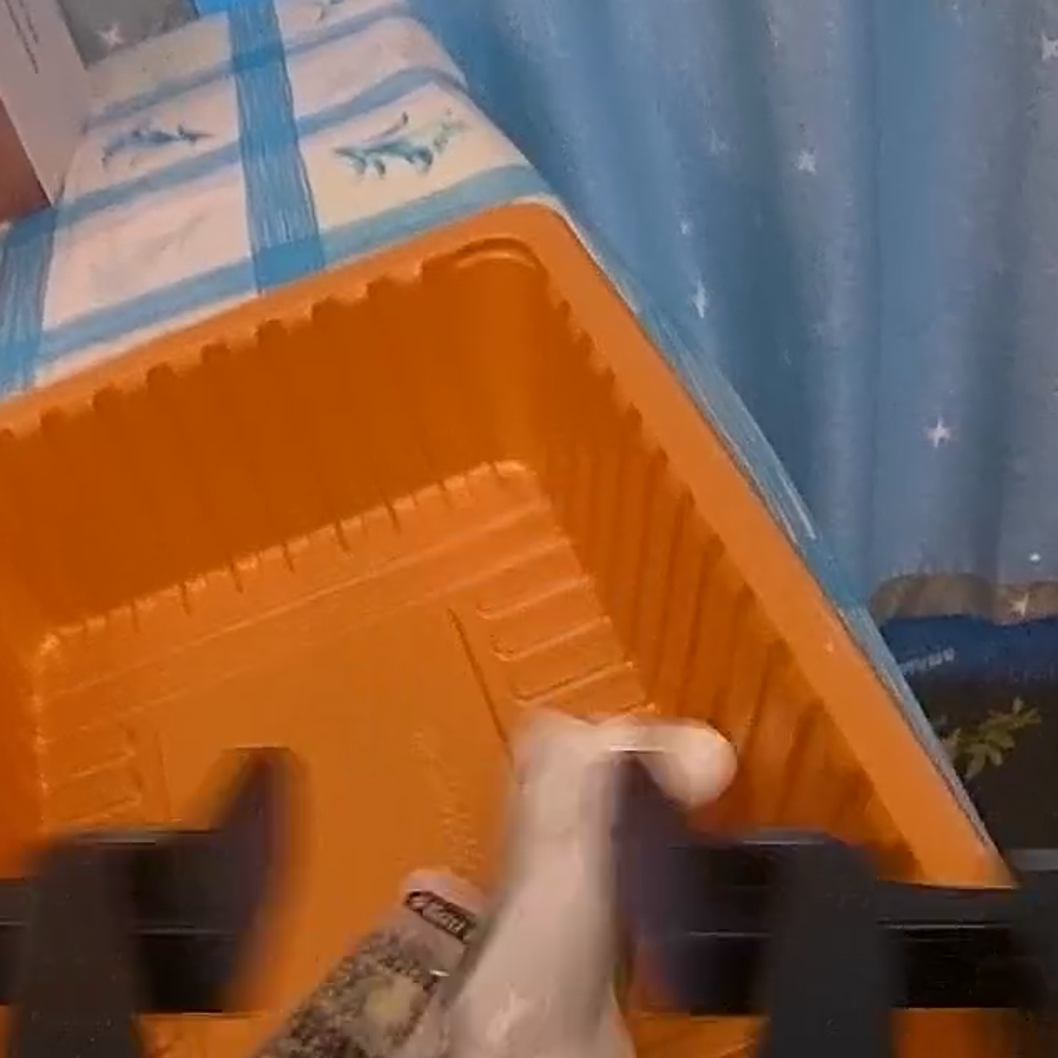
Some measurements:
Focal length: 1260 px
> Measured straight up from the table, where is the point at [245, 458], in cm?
~3.0 centimetres
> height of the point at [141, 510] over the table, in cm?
~2.7 centimetres
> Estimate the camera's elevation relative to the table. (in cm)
~25.5 centimetres
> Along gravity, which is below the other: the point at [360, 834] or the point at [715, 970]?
the point at [360, 834]
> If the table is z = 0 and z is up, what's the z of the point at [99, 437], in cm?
~5.2 centimetres
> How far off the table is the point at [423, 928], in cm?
~2.2 centimetres
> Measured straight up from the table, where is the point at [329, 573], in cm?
~0.0 centimetres
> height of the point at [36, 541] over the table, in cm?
~3.0 centimetres
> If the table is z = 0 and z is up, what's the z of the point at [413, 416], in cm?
~2.4 centimetres
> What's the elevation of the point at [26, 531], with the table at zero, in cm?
~3.5 centimetres
